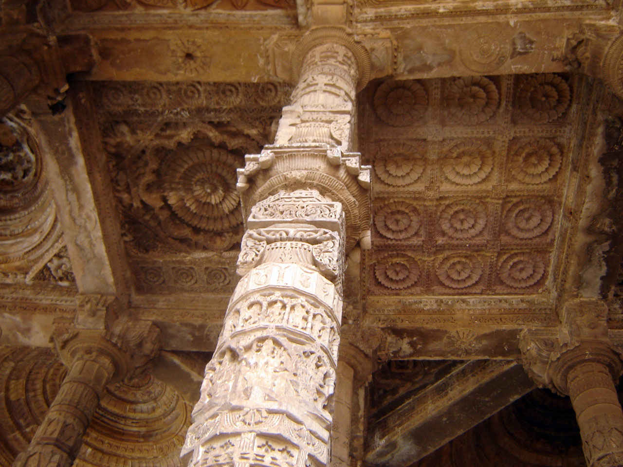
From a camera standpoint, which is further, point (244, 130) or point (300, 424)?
point (244, 130)

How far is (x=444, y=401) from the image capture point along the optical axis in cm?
612

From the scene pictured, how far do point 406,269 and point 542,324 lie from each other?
1439 mm

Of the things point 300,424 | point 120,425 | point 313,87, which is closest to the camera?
point 300,424

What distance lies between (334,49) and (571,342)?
3365 millimetres

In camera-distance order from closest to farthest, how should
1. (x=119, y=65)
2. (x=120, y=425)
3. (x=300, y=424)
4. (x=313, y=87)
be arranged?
1. (x=300, y=424)
2. (x=313, y=87)
3. (x=119, y=65)
4. (x=120, y=425)

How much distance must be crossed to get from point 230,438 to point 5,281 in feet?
17.8

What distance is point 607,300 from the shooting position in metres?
5.88

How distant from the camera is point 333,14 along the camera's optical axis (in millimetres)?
5016

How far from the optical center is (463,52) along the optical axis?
509 cm

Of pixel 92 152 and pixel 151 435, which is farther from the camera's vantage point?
pixel 151 435

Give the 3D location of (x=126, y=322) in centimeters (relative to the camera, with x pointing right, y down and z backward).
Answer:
(-190, 92, -616)

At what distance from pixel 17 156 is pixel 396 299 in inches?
173

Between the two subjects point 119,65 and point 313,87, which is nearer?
point 313,87

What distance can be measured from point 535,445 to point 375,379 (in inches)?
114

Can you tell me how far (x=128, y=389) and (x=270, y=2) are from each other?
491 cm

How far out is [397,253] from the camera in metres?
6.31

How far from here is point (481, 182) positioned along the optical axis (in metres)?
5.99

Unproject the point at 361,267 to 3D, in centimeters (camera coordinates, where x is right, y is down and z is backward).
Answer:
(51, 34, -612)

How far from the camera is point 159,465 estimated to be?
710 cm

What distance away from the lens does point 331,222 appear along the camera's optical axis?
10.5ft

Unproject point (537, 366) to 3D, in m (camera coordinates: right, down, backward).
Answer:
(2.10, 1.23, -5.58)

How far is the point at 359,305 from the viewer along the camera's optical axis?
5.78m
